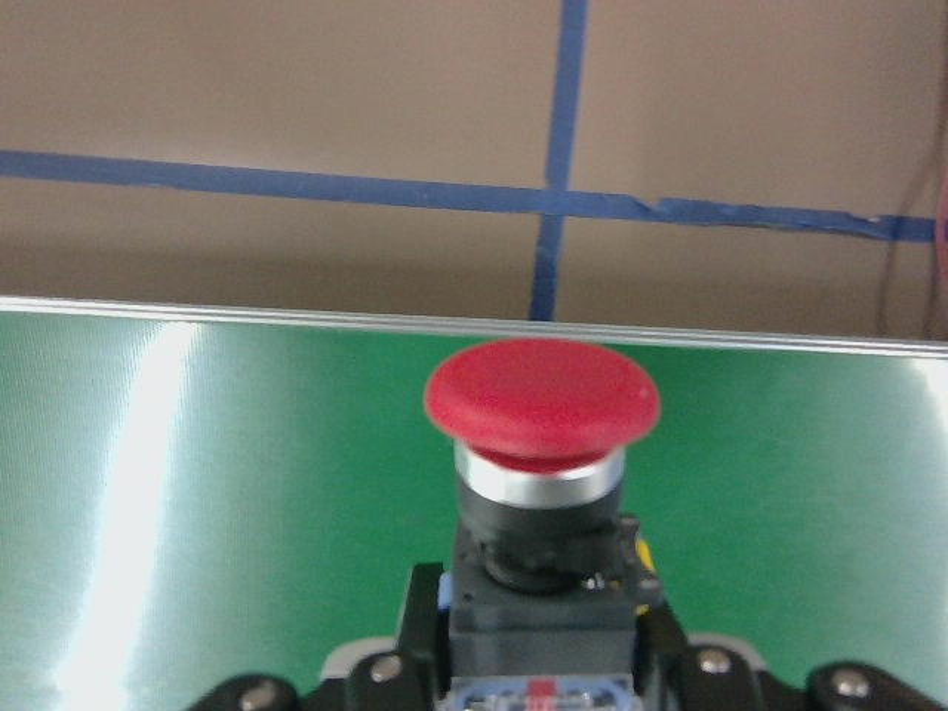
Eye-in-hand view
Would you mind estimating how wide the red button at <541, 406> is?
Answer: I'd estimate 4.6 centimetres.
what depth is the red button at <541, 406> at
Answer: It's about 12.7 centimetres away.
